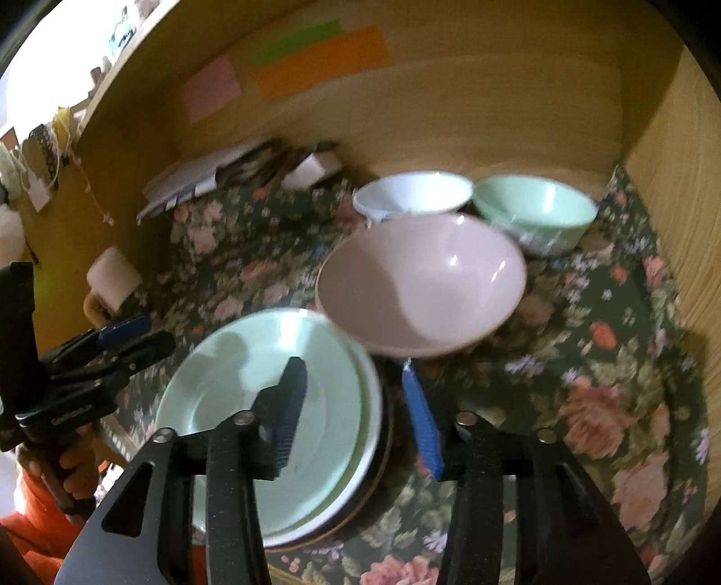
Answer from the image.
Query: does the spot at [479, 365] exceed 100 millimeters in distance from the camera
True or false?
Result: True.
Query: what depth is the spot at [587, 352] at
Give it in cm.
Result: 15.6 centimeters.
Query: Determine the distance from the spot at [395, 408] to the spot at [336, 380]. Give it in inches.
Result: 1.8 inches.
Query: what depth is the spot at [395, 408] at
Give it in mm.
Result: 179 millimeters.
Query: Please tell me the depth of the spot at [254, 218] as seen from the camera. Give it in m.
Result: 0.360 meters.
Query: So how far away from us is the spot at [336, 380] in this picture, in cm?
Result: 18.8 centimeters.
